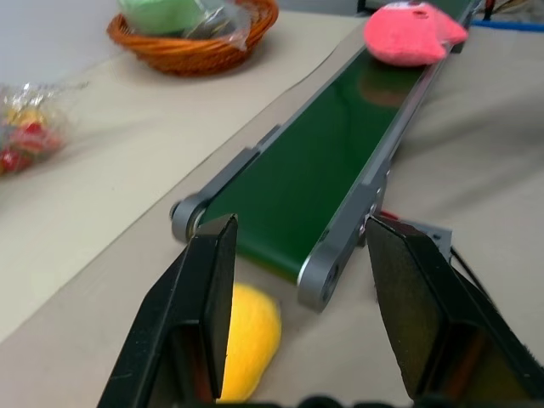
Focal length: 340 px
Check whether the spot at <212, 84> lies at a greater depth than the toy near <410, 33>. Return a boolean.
true

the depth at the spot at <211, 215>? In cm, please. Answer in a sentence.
The spot at <211, 215> sits 22.5 cm from the camera.

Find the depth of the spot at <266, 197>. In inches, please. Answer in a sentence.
The range from the camera to the spot at <266, 197> is 9.3 in.

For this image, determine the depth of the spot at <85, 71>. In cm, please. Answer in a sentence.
The range from the camera to the spot at <85, 71> is 56.1 cm.

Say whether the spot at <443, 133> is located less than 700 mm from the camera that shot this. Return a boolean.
true

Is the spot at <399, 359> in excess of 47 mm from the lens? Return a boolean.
true

